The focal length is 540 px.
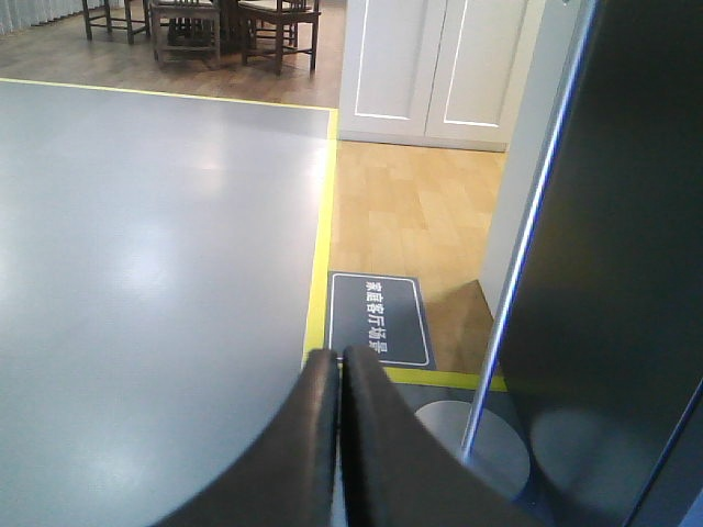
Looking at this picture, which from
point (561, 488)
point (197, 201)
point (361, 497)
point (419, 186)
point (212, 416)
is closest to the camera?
point (361, 497)

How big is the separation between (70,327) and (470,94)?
7.471 feet

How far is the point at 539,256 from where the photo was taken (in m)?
1.241

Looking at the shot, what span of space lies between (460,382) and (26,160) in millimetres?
2169

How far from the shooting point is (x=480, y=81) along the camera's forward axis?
290.9cm

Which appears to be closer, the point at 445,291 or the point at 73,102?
the point at 445,291

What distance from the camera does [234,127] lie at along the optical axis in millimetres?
3122

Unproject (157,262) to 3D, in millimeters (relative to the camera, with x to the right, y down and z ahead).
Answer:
(-610, 79, 1839)

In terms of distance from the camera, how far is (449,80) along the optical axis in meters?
2.912

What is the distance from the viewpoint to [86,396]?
1.311 meters

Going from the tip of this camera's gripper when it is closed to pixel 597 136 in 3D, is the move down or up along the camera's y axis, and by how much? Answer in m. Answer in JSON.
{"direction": "up", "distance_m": 0.220}

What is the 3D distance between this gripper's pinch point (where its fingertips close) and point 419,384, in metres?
1.358

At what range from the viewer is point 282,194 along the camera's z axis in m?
2.378

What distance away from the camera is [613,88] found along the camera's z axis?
3.160ft

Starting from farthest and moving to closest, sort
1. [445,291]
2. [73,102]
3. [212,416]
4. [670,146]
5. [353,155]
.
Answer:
1. [73,102]
2. [353,155]
3. [445,291]
4. [212,416]
5. [670,146]

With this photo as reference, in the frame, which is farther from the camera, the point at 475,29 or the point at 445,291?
the point at 475,29

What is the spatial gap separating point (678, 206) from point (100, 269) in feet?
5.310

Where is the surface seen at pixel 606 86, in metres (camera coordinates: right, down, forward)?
(0.484, -0.277, 0.988)

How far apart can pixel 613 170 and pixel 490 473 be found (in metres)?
0.661

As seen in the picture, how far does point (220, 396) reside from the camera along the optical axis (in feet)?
4.387

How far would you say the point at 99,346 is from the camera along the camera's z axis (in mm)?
1468

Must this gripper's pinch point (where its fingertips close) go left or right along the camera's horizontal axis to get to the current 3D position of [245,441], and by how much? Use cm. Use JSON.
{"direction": "left", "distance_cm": 20.8}

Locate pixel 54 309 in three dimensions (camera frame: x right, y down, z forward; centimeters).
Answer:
(-82.5, 20.3, 159.3)

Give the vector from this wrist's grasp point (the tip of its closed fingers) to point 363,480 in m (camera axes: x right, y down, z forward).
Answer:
(0.003, 0.001, -0.050)

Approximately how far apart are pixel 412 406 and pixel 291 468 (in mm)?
1350

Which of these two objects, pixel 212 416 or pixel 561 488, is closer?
pixel 561 488

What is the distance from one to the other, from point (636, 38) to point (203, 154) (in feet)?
7.104
